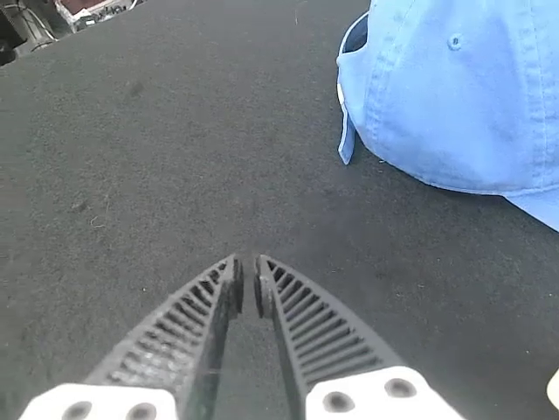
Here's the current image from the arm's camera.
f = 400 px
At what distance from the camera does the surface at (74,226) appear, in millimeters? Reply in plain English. The surface at (74,226) is at a depth of 263 millimeters.
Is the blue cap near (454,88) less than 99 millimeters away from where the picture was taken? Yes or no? No.
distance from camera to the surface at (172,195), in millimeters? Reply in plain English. The depth of the surface at (172,195) is 267 millimeters.
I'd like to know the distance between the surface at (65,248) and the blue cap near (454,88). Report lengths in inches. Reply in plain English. The surface at (65,248) and the blue cap near (454,88) sit about 9.7 inches from each other.
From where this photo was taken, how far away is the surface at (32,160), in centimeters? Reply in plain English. The distance between the lens and the surface at (32,160) is 28.9 centimeters.
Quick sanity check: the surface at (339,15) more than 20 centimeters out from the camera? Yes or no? Yes.
